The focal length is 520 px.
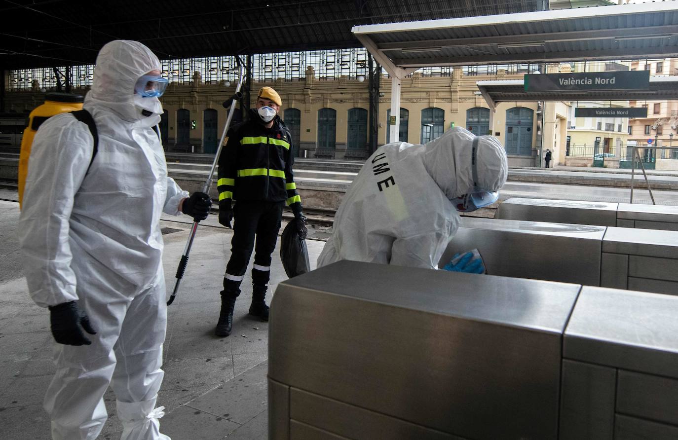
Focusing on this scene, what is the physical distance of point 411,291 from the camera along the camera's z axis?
130 centimetres

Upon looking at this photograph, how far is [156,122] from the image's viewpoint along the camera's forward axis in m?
2.21

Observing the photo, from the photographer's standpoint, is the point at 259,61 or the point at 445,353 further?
the point at 259,61

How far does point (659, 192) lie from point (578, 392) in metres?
13.5

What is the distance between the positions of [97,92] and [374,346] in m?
1.57

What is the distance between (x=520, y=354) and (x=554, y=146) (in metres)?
31.2

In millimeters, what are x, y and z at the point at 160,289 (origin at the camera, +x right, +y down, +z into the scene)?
(-770, 299, 2234)

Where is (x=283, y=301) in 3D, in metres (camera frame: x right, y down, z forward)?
(-0.15, 0.21, 1.37)

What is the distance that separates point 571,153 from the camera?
33.9 m

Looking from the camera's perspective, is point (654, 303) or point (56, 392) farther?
point (56, 392)

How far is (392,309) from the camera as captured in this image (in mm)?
1189

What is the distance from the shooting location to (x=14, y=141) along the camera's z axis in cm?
2719

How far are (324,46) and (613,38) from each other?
21766mm

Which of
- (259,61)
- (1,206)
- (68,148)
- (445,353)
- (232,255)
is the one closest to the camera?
(445,353)

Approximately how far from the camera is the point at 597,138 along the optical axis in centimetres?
4119

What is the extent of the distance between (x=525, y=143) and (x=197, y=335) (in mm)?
27958

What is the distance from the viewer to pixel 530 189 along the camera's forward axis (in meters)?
12.2

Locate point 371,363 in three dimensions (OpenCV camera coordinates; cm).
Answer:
(8, 34, 123)

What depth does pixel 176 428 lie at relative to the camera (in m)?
2.42

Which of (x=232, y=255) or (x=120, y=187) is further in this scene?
(x=232, y=255)

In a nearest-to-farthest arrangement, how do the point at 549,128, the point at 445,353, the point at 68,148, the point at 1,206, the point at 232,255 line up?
1. the point at 445,353
2. the point at 68,148
3. the point at 232,255
4. the point at 1,206
5. the point at 549,128

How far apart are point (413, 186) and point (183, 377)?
1932 millimetres

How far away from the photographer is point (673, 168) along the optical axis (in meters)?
25.9
